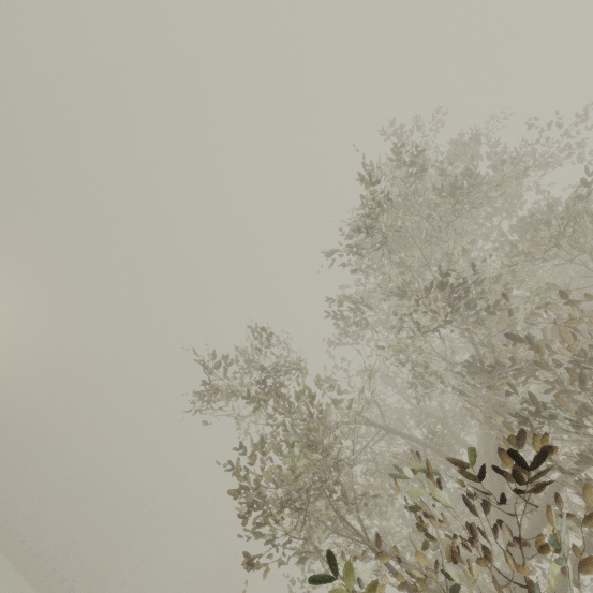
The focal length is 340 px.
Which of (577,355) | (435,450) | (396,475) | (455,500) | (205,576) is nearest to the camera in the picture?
(396,475)

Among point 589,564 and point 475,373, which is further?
point 475,373

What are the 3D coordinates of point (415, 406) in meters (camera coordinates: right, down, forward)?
(3.51, 3.28, 9.92)

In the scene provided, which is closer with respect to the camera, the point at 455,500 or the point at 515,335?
the point at 515,335

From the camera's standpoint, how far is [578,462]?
379 centimetres

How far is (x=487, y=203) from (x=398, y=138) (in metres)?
3.18

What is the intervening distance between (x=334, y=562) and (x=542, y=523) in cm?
559

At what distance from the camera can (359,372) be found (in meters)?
9.23

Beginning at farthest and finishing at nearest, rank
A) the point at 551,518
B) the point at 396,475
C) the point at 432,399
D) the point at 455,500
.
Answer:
the point at 432,399 > the point at 455,500 > the point at 396,475 > the point at 551,518

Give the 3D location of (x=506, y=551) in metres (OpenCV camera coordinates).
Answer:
(1.39, 1.69, 2.17)

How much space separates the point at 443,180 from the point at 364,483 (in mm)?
6550

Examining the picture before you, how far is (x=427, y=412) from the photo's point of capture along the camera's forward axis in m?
9.37

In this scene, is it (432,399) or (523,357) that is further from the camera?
(432,399)

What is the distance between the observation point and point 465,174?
6.65 metres

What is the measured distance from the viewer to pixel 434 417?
9.08 meters

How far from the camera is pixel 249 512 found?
506 cm

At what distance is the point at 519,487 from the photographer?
6.71m

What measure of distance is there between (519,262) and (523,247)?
602cm

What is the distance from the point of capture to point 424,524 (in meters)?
3.04

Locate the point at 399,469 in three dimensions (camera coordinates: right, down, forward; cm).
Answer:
(88, 148, 286)
